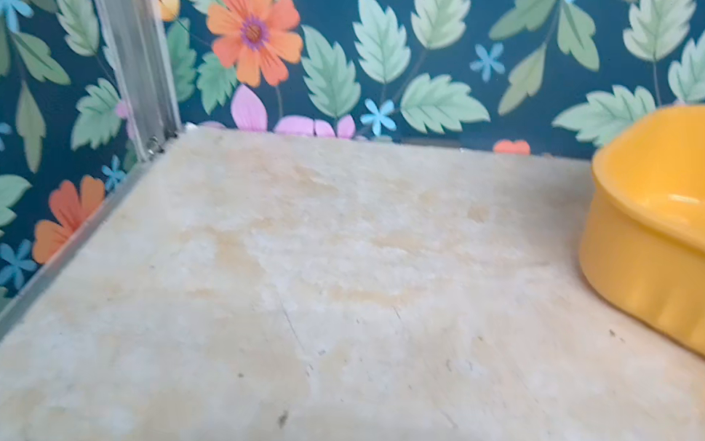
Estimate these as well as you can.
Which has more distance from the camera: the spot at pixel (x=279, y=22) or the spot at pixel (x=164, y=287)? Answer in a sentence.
Checking the spot at pixel (x=164, y=287) against the spot at pixel (x=279, y=22), the farther from the camera turns out to be the spot at pixel (x=279, y=22).
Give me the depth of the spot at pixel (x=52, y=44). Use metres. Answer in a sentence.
The spot at pixel (x=52, y=44) lies at roughly 0.368 m from the camera.
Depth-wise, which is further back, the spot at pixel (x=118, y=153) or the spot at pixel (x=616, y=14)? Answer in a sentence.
Comparing how far the spot at pixel (x=118, y=153) and the spot at pixel (x=616, y=14) are from the camera, the farther is the spot at pixel (x=118, y=153).
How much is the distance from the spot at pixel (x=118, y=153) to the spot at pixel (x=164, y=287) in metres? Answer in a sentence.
In the real scene, the spot at pixel (x=118, y=153) and the spot at pixel (x=164, y=287) are separated by 0.193 m, point to point.
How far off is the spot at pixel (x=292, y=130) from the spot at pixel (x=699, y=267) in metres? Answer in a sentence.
Measured in 3D, the distance from the spot at pixel (x=699, y=267) to the spot at pixel (x=292, y=130) is 0.327 m.
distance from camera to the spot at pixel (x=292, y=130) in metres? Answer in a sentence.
The distance between the lens and the spot at pixel (x=292, y=130) is 0.457 m.
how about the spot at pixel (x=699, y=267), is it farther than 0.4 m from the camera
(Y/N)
N
